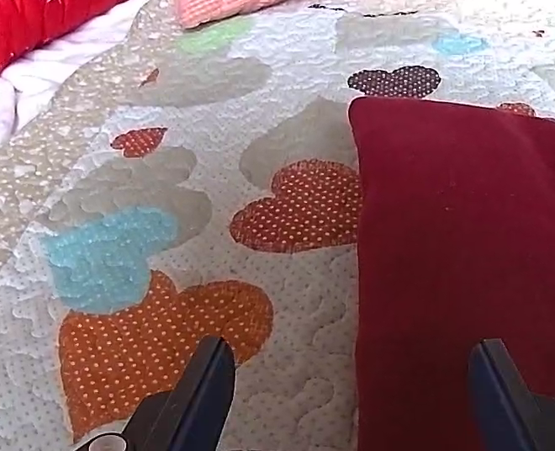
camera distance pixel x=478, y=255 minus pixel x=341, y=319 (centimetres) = -4.8
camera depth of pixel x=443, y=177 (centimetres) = 23.1
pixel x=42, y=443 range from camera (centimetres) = 20.8
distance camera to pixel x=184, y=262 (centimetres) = 28.9
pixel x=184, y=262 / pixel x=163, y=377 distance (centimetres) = 7.5
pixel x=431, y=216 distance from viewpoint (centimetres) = 21.7
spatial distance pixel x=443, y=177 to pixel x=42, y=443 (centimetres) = 22.5
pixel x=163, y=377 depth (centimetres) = 23.3
